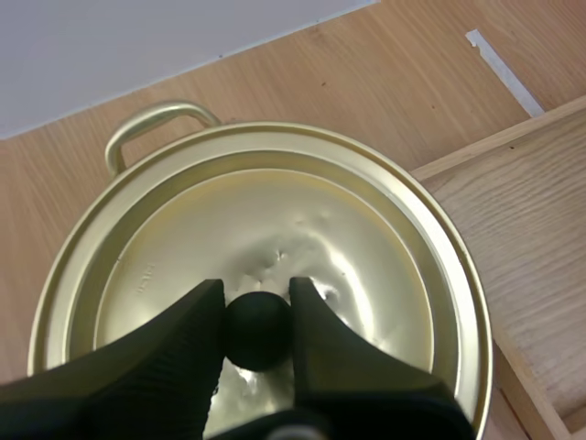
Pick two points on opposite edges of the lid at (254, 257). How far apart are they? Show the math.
Actual size ≈ 16.0 cm
Edges: (71, 233), (479, 287)
Size in the image = √((479 - 71)² + (287 - 233)²) = 412 px
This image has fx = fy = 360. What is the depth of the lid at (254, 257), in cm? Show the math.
Distance from the camera = focal length × actual size / size in the image = 360 × 16.0 / 412 = 14.0 cm
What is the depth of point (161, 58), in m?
0.248
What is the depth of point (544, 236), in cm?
22.0
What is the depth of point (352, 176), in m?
0.147
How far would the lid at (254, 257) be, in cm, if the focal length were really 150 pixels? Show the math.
Distance from the camera = focal length × actual size / size in the image = 150 × 16.0 / 412 = 5.8 cm
